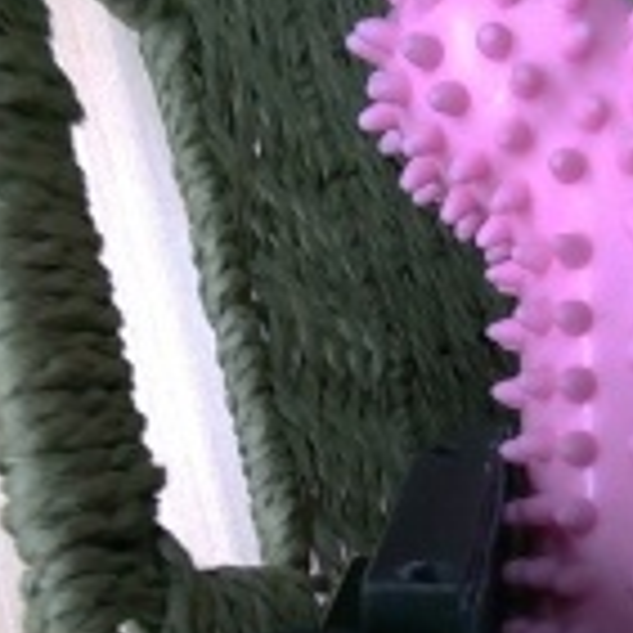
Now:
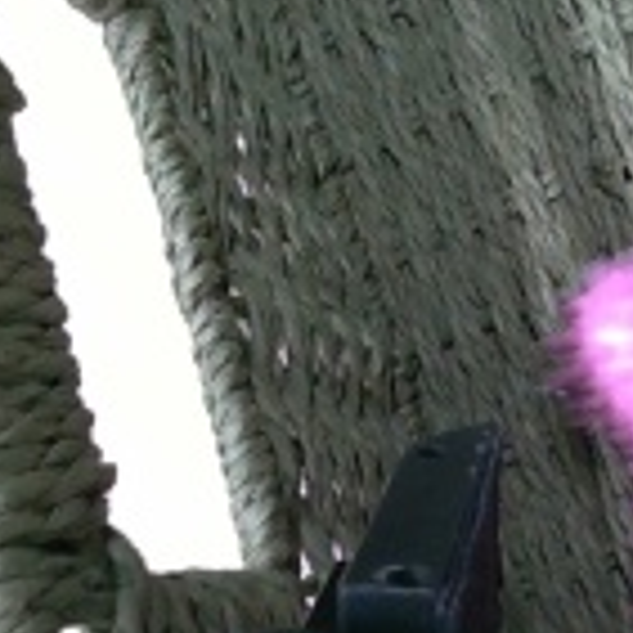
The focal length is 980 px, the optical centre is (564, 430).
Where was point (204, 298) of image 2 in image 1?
[230, 303]
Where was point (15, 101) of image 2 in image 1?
[76, 113]
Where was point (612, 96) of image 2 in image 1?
hidden
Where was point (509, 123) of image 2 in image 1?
hidden
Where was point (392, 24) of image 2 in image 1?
hidden
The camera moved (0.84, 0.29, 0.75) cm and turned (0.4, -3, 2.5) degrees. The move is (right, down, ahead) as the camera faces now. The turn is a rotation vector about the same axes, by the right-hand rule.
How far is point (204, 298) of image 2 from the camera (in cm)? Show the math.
In image 1: (230, 303)
Lens distortion: small
Without the rotation = (230, 303) rotated by (-0.4, 3, -2.5) degrees = (282, 325)
Disparity in x = 282 − 204 = 78 px
Pixels from centre = 282 − 564 = -282 px
Depth = (focal length × move right − pixels from centre × move ahead) / disparity = (980 × 0.84 − (-282) × 0.75) / 78 = (823.2 − (-211.5)) / 78 = 1034.7 / 78 = 13.3 cm
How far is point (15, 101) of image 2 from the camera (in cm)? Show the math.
In image 1: (76, 113)
Lens distortion: small
Without the rotation = (76, 113) rotated by (-0.4, 3, -2.5) degrees = (127, 148)
Disparity in x = 127 − 15 = 112 px
Pixels from centre = 127 − 564 = -437 px
Depth = (focal length × move right − pixels from centre × move ahead) / disparity = (980 × 0.84 − (-437) × 0.75) / 112 = (823.2 − (-327.75)) / 112 = 1150.95 / 112 = 10.3 cm
